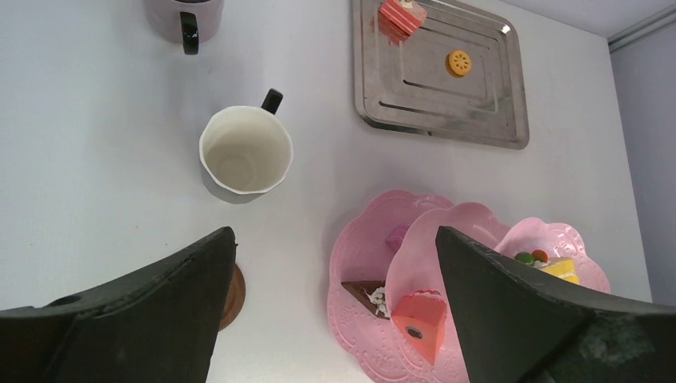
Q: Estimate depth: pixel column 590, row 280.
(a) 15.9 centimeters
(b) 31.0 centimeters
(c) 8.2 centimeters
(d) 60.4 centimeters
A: (b) 31.0 centimeters
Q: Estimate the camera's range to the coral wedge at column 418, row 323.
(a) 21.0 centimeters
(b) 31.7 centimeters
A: (b) 31.7 centimeters
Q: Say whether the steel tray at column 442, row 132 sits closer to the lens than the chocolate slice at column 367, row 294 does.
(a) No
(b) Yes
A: (a) No
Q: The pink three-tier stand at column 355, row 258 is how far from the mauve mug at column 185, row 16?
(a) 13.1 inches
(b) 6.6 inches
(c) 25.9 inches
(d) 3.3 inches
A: (a) 13.1 inches
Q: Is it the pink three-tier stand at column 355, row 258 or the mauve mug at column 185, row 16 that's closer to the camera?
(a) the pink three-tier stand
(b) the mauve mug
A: (b) the mauve mug
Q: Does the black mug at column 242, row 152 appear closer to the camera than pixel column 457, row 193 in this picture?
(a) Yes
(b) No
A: (a) Yes
